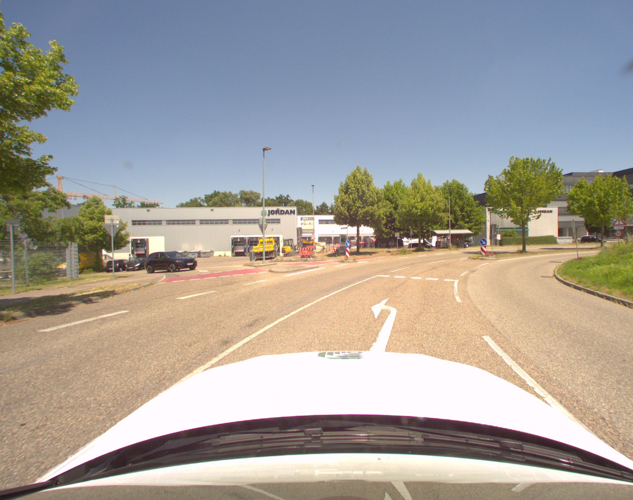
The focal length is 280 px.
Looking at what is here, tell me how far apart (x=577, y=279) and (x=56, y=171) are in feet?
55.5

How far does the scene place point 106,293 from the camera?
9006mm

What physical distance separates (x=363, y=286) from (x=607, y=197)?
38318mm

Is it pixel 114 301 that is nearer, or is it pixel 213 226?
pixel 114 301

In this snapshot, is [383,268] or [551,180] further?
[551,180]

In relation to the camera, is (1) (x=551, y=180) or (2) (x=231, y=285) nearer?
(2) (x=231, y=285)

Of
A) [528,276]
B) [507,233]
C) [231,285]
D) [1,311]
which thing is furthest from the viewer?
[507,233]

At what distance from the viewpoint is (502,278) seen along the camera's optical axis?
38.4 ft

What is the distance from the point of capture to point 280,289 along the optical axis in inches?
383

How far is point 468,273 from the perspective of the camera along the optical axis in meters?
13.8

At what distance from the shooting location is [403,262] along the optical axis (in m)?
20.5

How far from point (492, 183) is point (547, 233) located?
33.2 meters

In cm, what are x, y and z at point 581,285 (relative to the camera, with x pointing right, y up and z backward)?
(923, -120, -894)

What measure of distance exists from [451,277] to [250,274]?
9.99 m

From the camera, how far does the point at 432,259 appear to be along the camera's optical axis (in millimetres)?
22542

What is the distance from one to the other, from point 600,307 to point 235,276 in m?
13.3

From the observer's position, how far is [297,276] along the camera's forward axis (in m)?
13.3

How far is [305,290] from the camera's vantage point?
942cm

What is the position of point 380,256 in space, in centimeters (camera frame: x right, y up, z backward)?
(706, -65, -2953)

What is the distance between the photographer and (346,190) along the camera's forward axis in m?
31.9

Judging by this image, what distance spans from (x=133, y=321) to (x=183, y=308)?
1.22 m

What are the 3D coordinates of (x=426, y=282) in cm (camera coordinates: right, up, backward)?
(442, -130, -1076)

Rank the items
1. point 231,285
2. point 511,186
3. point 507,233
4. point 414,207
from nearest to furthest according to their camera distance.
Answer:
1. point 231,285
2. point 511,186
3. point 414,207
4. point 507,233
